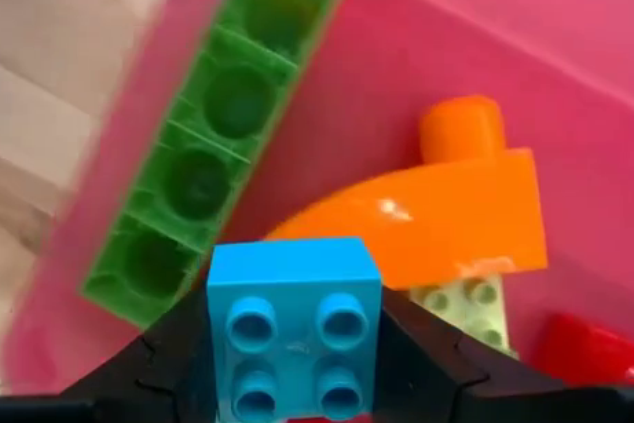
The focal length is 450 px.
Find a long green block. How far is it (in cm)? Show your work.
Position in the image: (215, 161)
Edge pixels: (164, 117), (257, 163)
Apparent span = √((257 − 164)² + (163 − 117)²) = 104 px
Real span ≈ 3.3 cm
Depth = focal length × real span / apparent span = 450 × 3.3 / 104 = 14.3 cm
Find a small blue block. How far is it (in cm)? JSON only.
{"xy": [293, 325], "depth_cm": 8.5}
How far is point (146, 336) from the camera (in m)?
0.075
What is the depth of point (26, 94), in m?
0.180
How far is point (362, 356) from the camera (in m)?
0.086
